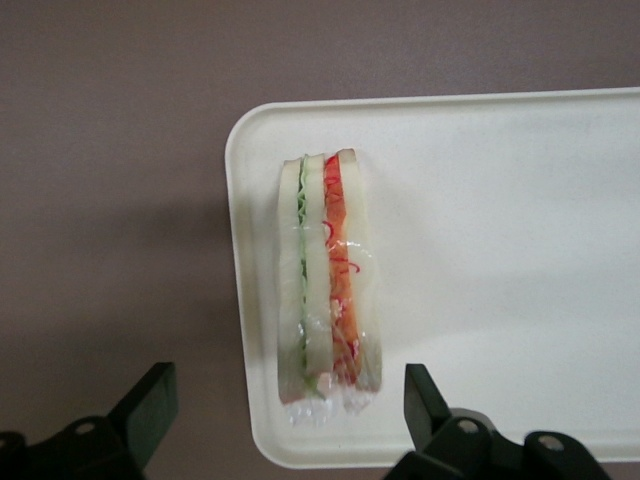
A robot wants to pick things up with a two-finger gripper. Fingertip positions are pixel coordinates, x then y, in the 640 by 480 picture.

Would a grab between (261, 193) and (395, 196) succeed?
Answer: No

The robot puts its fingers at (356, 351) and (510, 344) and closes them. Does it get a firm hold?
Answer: No

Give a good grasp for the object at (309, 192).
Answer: [[242, 312], [412, 317]]

